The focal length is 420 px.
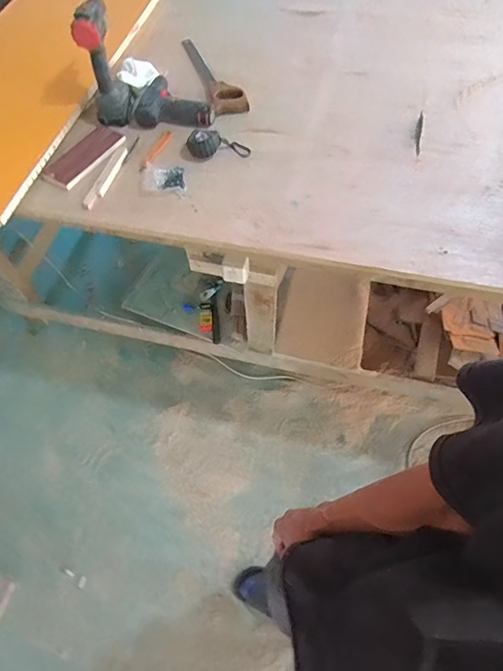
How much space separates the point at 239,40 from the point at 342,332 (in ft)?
2.971

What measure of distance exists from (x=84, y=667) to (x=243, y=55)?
5.870 feet

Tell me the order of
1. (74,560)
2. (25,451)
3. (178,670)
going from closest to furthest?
(178,670) < (74,560) < (25,451)

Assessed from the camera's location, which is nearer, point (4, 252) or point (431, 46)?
point (431, 46)

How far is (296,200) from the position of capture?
0.906 m

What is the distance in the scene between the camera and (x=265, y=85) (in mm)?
1135

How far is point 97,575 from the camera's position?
1283mm

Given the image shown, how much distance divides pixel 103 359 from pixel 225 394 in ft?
1.667

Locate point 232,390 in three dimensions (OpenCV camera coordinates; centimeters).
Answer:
(-7.2, 20.5, 154.9)

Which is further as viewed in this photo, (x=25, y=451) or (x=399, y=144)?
(x=25, y=451)

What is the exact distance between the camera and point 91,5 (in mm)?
865

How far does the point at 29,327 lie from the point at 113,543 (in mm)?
904

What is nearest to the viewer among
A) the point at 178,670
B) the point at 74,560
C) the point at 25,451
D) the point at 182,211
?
the point at 182,211

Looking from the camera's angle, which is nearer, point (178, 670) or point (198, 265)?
point (198, 265)

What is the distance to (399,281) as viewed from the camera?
2.823 ft

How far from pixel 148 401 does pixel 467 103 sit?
4.339ft

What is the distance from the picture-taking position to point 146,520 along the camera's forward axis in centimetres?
135.9

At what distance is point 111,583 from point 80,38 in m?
1.430

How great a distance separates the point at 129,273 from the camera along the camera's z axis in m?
1.821

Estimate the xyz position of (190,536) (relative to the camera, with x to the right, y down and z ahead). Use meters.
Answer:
(-0.194, 0.643, 1.339)

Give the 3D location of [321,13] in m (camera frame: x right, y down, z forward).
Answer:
(0.205, -0.941, 1.218)

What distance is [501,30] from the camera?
111.6 cm

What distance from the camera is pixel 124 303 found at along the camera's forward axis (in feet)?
4.921
